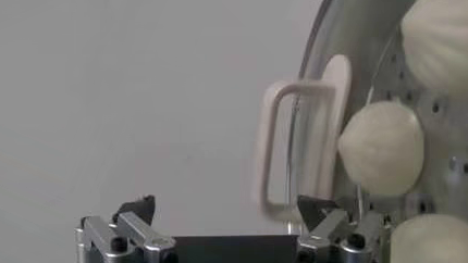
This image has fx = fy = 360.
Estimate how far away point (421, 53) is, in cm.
21.9
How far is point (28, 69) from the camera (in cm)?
50.6
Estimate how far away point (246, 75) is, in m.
0.529
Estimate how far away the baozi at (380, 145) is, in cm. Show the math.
Real size ≈ 7.7 cm
Endpoints: (380, 101), (380, 196)
Size in pixels = 196 − 101 = 95 px
Depth = focal length × real size / size in pixels = 360 × 7.7 / 95 = 29.2 cm
